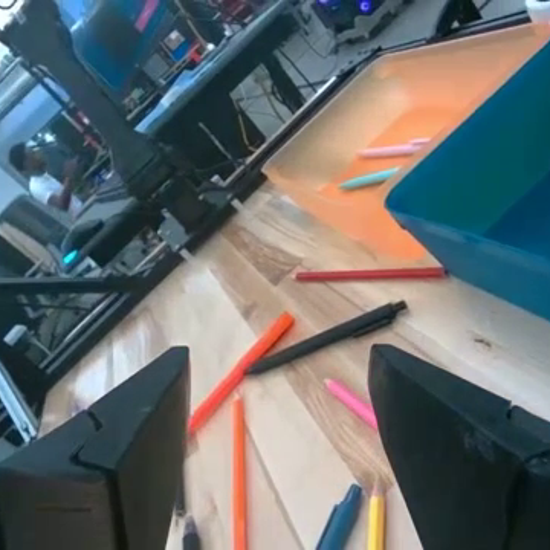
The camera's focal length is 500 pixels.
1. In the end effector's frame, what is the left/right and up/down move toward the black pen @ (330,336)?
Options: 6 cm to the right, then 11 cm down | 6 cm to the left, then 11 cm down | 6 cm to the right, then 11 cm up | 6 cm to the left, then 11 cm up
6 cm to the right, then 11 cm down
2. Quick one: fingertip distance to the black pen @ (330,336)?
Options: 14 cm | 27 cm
27 cm
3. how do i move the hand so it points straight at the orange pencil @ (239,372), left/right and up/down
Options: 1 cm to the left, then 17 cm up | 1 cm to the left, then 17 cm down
1 cm to the left, then 17 cm down
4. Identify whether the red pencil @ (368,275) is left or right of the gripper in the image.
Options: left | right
right
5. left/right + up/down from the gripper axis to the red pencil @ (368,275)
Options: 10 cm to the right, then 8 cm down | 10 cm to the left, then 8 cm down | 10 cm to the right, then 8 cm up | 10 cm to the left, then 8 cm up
10 cm to the right, then 8 cm down
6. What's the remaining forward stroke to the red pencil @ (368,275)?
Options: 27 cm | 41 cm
27 cm
